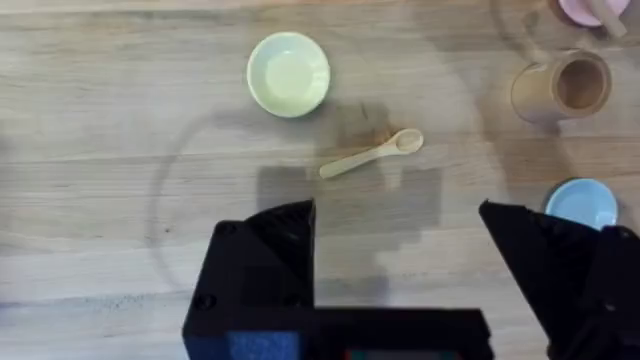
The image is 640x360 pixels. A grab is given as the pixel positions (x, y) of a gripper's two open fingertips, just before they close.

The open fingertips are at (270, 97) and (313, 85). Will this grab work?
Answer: No

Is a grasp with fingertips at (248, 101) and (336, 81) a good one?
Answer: Yes

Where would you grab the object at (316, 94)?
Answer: [[242, 78], [333, 74]]

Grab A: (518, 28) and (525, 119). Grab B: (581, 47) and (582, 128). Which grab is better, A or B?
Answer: B

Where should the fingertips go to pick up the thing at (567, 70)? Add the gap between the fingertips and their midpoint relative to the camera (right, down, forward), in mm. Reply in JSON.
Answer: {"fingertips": [[551, 48], [563, 130]], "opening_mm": 80, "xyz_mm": [234, -91, 355]}

